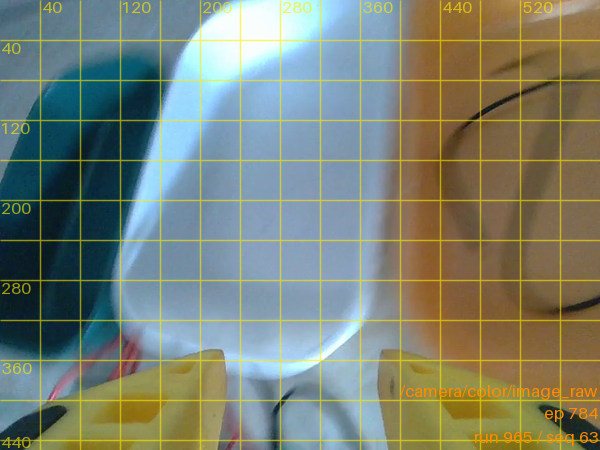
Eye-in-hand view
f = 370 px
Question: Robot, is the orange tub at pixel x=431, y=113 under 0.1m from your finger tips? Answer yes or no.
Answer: no

